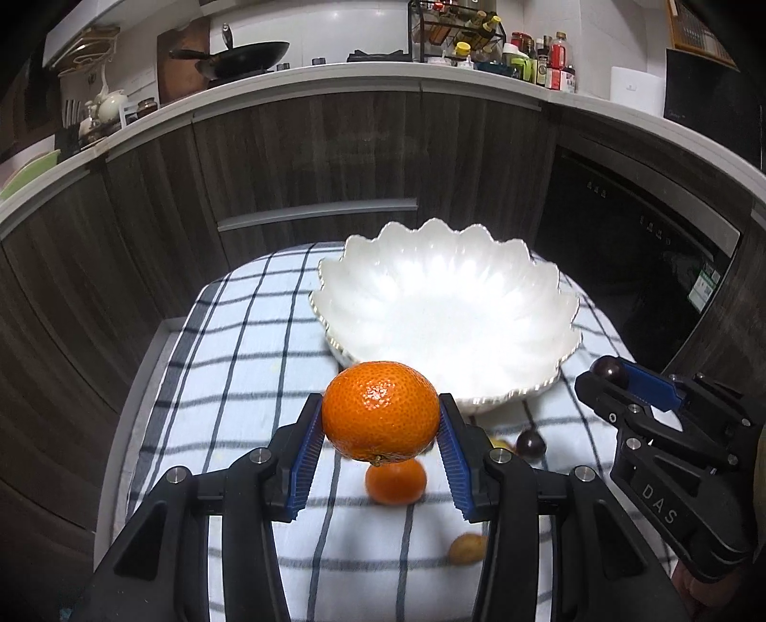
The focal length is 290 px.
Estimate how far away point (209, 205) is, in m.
0.676
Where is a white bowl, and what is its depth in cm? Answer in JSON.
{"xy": [461, 307], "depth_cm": 34.8}
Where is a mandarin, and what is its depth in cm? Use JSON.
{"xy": [378, 406], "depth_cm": 9.1}
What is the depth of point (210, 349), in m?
0.306
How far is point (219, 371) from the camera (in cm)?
28.5
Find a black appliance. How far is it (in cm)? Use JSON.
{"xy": [610, 193], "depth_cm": 46.1}
